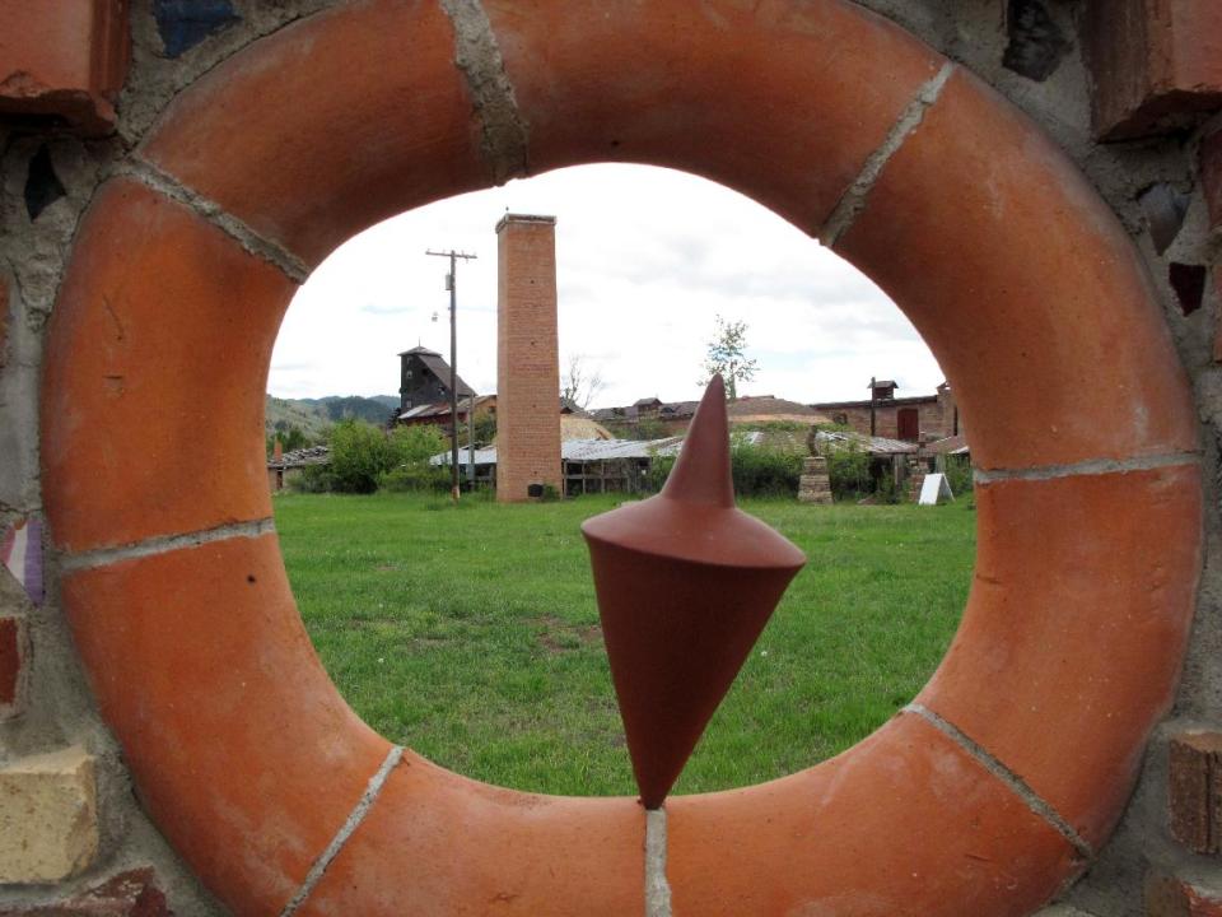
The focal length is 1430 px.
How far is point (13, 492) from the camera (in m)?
1.121
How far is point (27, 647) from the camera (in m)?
1.121
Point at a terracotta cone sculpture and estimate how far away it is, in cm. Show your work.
Pixel: (685, 597)
Opposite edges: (647, 808), (719, 376)
Size in pixels = √((719 − 647)² + (808 − 376)²) = 438 px
Actual size ≈ 34.0 cm
Distance = focal length × actual size ÷ size in pixels = 1430 × 34.0 ÷ 438 = 111.0 cm
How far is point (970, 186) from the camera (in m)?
1.142
